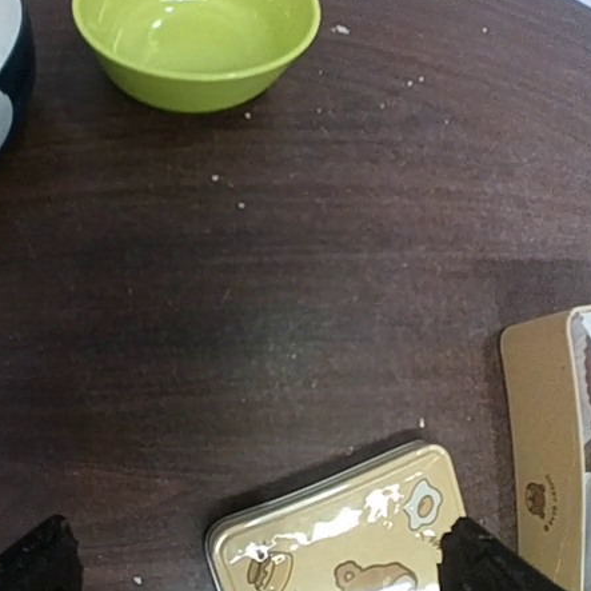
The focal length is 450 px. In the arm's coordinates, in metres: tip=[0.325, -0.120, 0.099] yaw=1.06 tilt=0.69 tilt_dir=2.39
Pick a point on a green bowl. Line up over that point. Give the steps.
Green bowl: pixel (183, 46)
Spot straight below the gripper: (218, 491)
Error right in the picture: about -0.028 m
Error up in the picture: about 0.217 m
Picture right, in the arm's axes = (cos(yaw), sin(yaw)) = (cos(1.06), sin(1.06)) = (0.489, 0.872)
Picture up, in the arm's axes = (-sin(yaw), cos(yaw)) = (-0.872, 0.489)
Move = error right * picture right + error up * picture up = -0.028 * (0.489, 0.872) + 0.217 * (-0.872, 0.489) = (-0.203, 0.082) m
Goal = tip + move = (0.325, -0.120) + (-0.203, 0.082) = (0.122, -0.038) m
Distance to move = sqrt((-0.203)^2 + 0.082^2) = 0.219 m
Lined up before moving (within 0.02 m)? 0.219 >= 0.02, so no
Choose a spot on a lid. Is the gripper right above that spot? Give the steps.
Lid: pixel (346, 546)
Spot straight below the gripper: (218, 491)
Error right in the picture: about 0.054 m
Error up in the picture: about -0.025 m
Picture right, in the arm's axes = (cos(yaw), sin(yaw)) = (cos(1.06), sin(1.06)) = (0.489, 0.872)
Picture up, in the arm's axes = (-sin(yaw), cos(yaw)) = (-0.872, 0.489)
Move = error right * picture right + error up * picture up = 0.054 * (0.489, 0.872) + (-0.025) * (-0.872, 0.489) = (0.048, 0.035) m
Goal = tip + move = (0.325, -0.120) + (0.048, 0.035) = (0.373, -0.085) m
Distance to move = sqrt(0.048^2 + 0.035^2) = 0.059 m
Lined up (within 0.02 m)? 0.059 >= 0.02, so no
